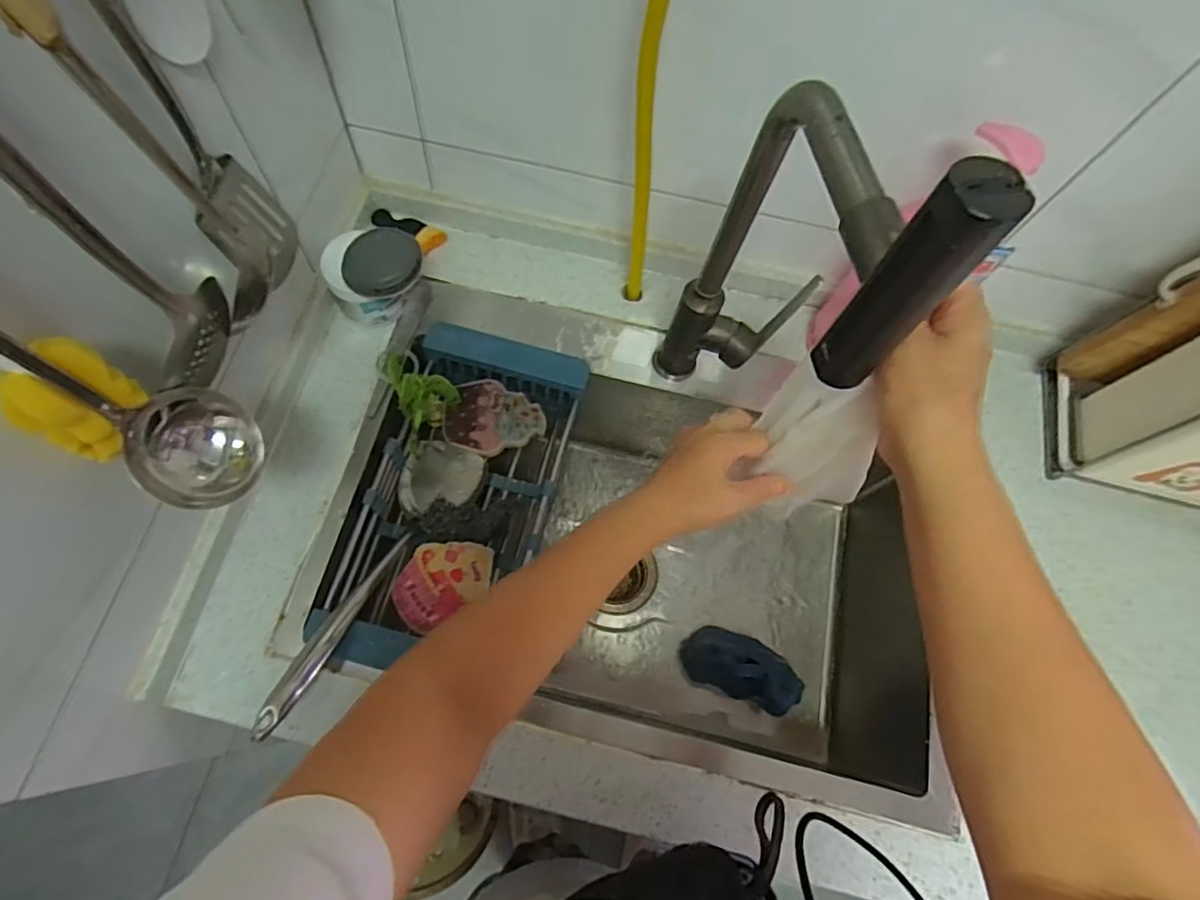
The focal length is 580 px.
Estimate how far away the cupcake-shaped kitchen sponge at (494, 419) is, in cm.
70.6
